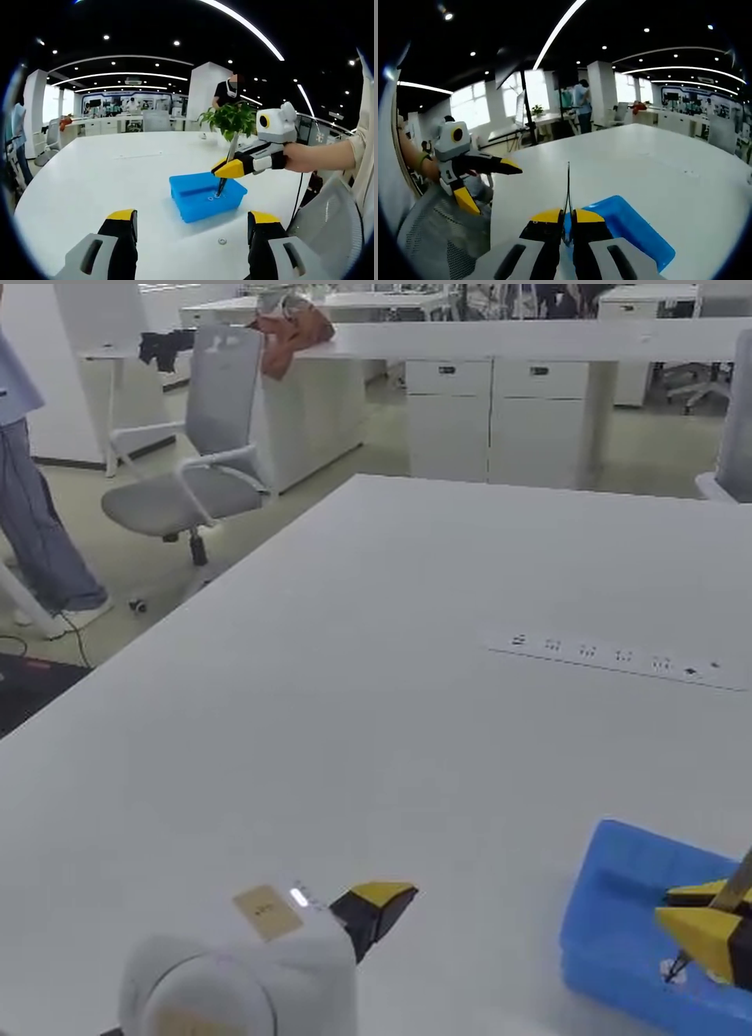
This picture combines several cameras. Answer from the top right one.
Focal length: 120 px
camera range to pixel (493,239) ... 0.17 meters.
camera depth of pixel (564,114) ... 2.25 meters.
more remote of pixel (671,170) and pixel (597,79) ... Pixel (597,79).
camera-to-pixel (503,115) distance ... 3.47 meters.
